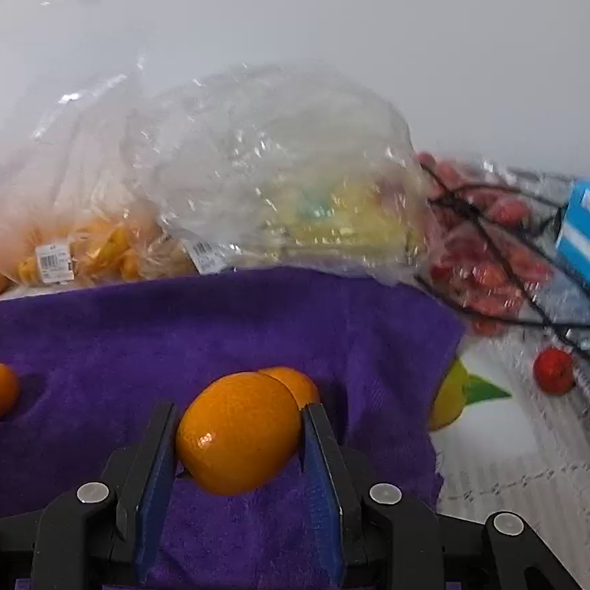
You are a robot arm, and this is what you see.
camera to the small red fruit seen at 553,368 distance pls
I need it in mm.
about 177 millimetres
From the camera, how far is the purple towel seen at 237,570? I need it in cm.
about 15 centimetres
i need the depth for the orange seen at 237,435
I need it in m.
about 0.10 metres
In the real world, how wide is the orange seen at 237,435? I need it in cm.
about 3 centimetres
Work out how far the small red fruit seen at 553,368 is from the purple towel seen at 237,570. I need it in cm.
about 19 centimetres
